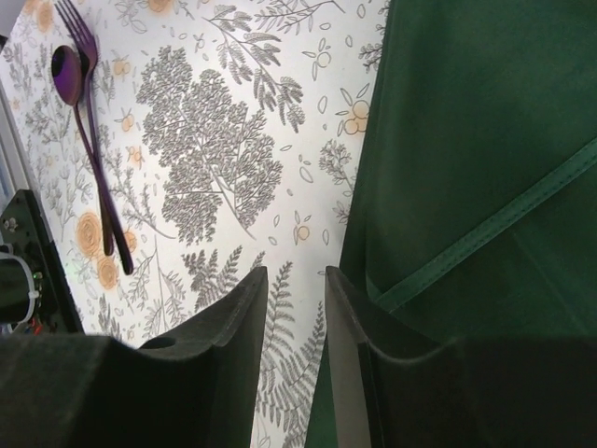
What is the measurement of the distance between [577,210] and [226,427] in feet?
0.482

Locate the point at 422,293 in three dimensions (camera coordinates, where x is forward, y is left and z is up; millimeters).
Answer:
(168, -57, -30)

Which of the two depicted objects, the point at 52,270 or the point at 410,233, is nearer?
the point at 410,233

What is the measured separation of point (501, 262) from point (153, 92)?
0.253 meters

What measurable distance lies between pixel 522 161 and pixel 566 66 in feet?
0.126

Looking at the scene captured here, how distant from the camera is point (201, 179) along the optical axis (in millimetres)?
245

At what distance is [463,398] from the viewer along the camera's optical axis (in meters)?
0.032

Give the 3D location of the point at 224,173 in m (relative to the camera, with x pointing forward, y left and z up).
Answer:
(0.235, 0.048, 0.035)

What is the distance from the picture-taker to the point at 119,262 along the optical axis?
0.295m

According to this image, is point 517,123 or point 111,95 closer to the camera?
point 517,123

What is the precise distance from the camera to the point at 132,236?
286 millimetres

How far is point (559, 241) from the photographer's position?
5.61 inches

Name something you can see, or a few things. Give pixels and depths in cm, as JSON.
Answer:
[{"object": "napkin", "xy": [467, 140], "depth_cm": 15.9}, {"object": "fork", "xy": [75, 26], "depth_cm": 31.0}, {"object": "purple-headed spoon", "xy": [65, 73], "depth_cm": 31.4}]

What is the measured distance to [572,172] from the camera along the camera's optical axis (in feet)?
0.460

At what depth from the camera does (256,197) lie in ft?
0.728

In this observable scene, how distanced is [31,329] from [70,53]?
26.5cm

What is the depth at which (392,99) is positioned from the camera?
0.570ft

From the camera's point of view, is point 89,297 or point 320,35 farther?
point 89,297
